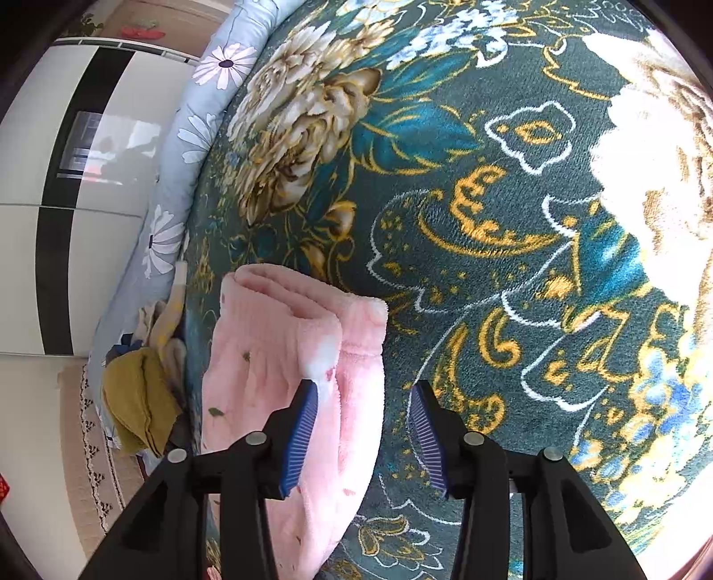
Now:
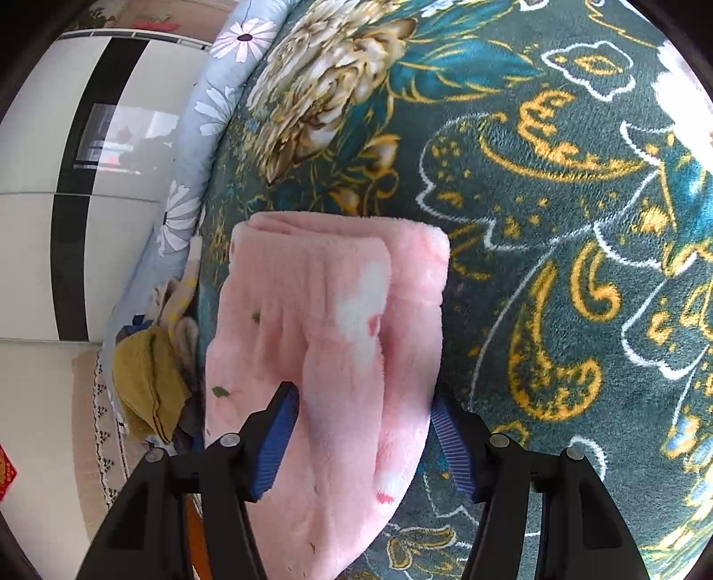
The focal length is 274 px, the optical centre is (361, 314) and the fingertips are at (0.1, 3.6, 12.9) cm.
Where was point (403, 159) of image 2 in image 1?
[358, 227]
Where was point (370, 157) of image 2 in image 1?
[333, 221]
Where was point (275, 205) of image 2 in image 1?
[255, 248]
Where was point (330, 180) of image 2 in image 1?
[301, 235]
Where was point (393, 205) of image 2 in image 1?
[349, 267]
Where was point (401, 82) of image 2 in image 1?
[362, 147]
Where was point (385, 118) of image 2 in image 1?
[346, 184]
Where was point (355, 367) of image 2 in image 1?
[320, 404]
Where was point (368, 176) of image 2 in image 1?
[331, 238]
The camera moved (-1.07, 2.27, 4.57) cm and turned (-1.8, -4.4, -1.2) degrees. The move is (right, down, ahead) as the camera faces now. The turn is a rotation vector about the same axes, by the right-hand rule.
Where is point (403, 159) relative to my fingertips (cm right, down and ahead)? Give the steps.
Same point in image 1: (358, 227)
Lens distortion: too large to triangulate
Depth: about 14.0 cm
Right of the camera: about 2.4 cm
Down from the camera: about -9.0 cm
Offset = (right, down, depth) - fingertips = (2.4, -9.0, 14.0) - (0.1, 3.6, 12.9) = (2.3, -12.6, 1.1) cm
Between the fingers? no
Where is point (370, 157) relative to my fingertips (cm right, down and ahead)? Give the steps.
Same point in image 1: (333, 221)
Lens distortion: too large to triangulate
Depth: about 15.9 cm
Right of the camera: about 0.6 cm
Down from the camera: about -10.3 cm
Offset = (right, down, depth) - fingertips = (0.6, -10.3, 15.9) - (0.1, 3.6, 12.9) = (0.5, -13.9, 3.0) cm
Between the fingers? no
